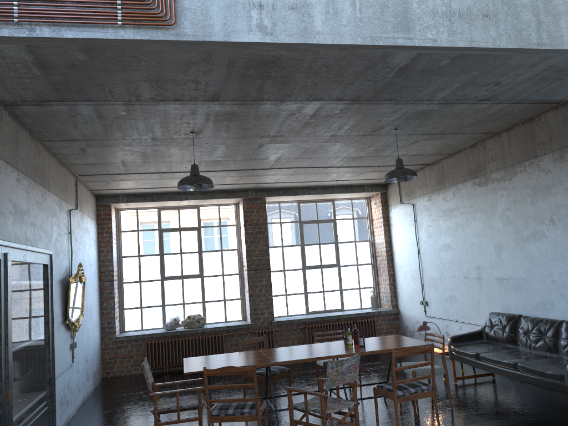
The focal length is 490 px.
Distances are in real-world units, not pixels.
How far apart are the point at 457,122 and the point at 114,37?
17.9 feet

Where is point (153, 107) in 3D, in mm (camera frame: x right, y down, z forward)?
(-1480, -1191, 5572)

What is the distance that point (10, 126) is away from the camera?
5.34m

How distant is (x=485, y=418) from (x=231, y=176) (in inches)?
239

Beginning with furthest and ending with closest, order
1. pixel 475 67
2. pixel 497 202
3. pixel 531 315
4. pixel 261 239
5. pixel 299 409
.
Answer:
pixel 261 239, pixel 497 202, pixel 531 315, pixel 299 409, pixel 475 67

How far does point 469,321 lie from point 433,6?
6885 mm

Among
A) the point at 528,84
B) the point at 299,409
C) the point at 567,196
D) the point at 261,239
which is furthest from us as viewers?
the point at 261,239

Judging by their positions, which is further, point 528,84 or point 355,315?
point 355,315

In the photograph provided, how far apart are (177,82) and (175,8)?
2.32ft

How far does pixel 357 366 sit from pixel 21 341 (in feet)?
10.9

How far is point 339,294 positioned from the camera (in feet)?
40.9

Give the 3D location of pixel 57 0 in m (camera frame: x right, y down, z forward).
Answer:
(-1.34, -1.26, 2.91)

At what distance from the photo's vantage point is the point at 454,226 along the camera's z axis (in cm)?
929

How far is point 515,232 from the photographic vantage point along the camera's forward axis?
25.0 feet

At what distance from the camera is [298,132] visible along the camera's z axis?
7041 mm

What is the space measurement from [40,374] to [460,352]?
19.1 ft

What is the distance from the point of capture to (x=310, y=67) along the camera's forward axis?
3631mm

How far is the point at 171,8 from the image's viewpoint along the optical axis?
307cm

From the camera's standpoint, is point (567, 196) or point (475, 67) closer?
point (475, 67)

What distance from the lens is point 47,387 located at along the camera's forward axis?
13.8 feet

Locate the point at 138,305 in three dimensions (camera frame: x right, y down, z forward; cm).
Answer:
(-339, 215, 1146)

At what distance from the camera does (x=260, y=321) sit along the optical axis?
441 inches

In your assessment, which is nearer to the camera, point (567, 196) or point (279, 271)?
point (567, 196)
